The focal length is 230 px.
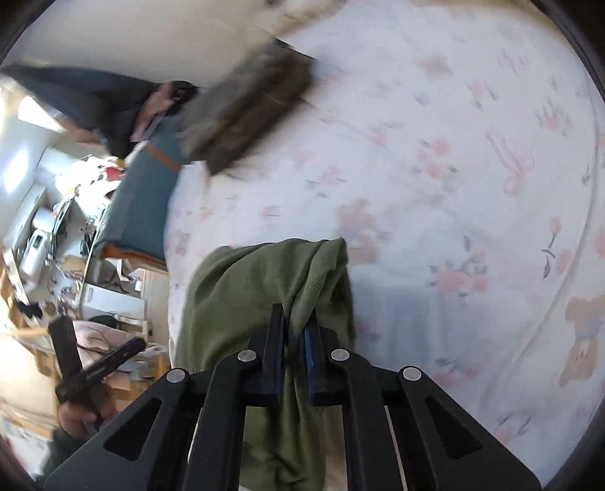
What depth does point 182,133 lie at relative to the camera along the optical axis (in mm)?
374

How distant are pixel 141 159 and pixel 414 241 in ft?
2.923

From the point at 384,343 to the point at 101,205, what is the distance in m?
3.400

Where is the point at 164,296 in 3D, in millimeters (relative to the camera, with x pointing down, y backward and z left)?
(417, -1916, 1211)

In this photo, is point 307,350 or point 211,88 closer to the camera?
point 307,350

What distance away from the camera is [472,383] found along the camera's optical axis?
3.78 inches

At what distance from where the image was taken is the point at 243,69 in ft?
0.955

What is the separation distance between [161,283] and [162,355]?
84.7 cm

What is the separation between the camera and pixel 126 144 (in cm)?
80.2

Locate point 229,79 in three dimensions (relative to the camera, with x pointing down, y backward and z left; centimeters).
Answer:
(-31.0, -32.3, 11.6)

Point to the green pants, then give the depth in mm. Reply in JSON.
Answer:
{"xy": [257, 287], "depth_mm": 138}

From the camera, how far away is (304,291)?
0.372 ft

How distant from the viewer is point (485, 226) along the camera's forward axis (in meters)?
0.116

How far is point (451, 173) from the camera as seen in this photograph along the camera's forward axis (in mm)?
140

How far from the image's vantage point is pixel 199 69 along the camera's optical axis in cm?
101.9

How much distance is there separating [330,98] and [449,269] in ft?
0.903

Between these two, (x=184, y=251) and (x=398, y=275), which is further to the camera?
(x=184, y=251)

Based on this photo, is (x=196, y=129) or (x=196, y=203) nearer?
(x=196, y=129)
